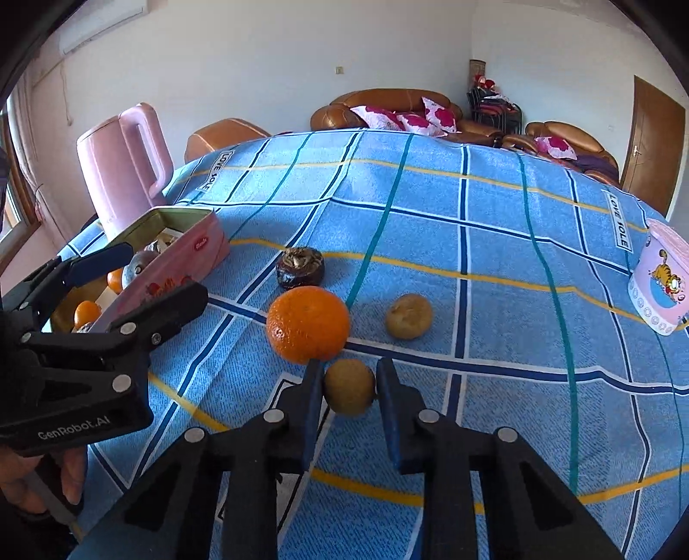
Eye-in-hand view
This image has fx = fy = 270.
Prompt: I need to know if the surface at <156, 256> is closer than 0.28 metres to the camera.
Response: Yes.

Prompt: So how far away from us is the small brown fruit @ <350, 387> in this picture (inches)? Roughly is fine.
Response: 4 inches.

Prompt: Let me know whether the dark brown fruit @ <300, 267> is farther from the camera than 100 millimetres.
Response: Yes.

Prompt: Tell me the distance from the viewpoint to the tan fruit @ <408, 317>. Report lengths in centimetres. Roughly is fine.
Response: 15 centimetres.

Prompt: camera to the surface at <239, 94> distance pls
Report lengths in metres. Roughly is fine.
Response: 1.62 metres.

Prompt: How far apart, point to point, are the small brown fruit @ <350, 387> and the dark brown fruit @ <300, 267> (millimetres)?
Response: 106 millimetres.

